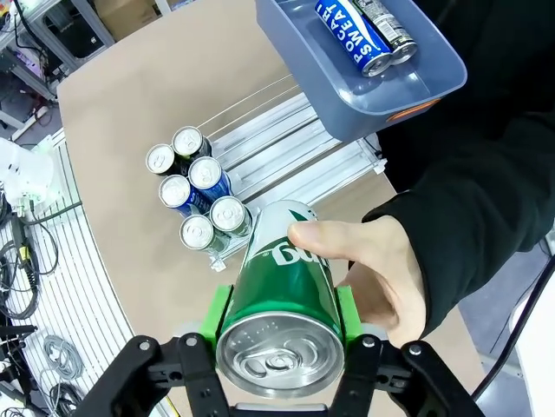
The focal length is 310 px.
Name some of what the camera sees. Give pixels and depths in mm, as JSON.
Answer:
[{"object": "green can", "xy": [290, 278], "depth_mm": 137}]

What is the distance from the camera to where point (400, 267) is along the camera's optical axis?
0.22m

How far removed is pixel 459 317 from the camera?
0.53 m

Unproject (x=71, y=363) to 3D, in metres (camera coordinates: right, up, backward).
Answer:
(-0.573, -0.412, -0.670)

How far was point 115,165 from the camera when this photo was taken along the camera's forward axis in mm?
625

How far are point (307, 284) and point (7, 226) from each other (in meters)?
1.10

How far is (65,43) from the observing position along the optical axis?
1.45 metres

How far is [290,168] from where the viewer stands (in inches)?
23.39

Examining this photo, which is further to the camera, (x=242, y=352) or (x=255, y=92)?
(x=255, y=92)

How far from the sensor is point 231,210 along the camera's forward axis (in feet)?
1.48

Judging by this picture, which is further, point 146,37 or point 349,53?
point 146,37

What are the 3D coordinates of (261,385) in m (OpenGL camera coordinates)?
(-0.007, -0.075, -0.126)

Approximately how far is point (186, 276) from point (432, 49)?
56.1 cm

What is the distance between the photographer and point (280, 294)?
0.12 metres

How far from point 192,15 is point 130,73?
226 millimetres

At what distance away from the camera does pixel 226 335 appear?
0.377ft

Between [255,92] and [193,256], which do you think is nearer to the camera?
[193,256]

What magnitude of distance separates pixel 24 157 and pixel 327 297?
2.962 ft
